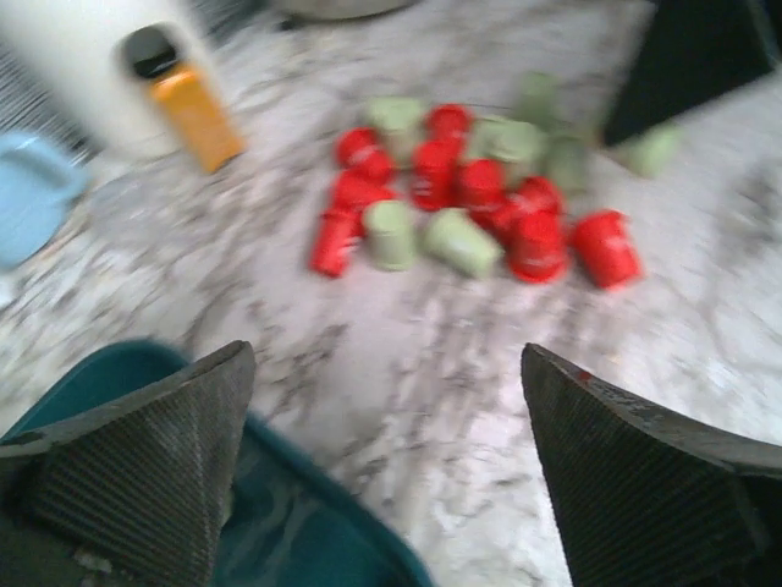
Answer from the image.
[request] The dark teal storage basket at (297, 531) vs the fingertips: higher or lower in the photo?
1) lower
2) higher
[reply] 1)
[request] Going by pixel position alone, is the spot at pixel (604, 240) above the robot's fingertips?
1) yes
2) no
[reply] 1)
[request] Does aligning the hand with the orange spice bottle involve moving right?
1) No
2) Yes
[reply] 1)
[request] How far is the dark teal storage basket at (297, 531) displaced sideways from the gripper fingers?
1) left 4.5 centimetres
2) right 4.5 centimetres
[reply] 1)
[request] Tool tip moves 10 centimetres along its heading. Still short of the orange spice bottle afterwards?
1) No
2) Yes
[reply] 2)
